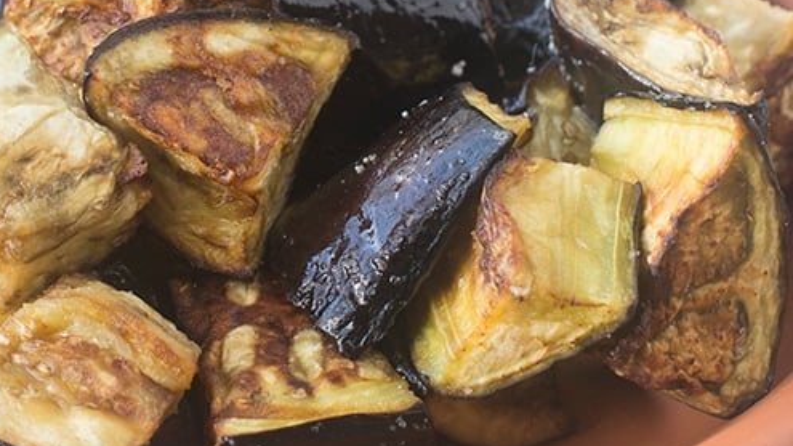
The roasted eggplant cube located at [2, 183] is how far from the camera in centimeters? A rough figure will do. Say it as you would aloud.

thirty-four centimetres

